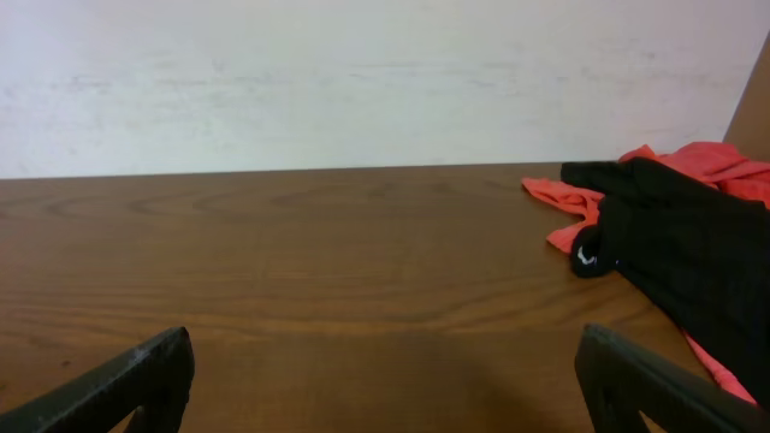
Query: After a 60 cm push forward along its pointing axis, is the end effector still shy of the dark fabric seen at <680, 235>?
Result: Nope.
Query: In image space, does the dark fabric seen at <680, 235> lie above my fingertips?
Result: Yep.
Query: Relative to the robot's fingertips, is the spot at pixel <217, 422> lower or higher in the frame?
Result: Lower.
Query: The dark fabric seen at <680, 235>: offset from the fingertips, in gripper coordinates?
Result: 28.7 cm right, 10.2 cm down and 26.2 cm forward.
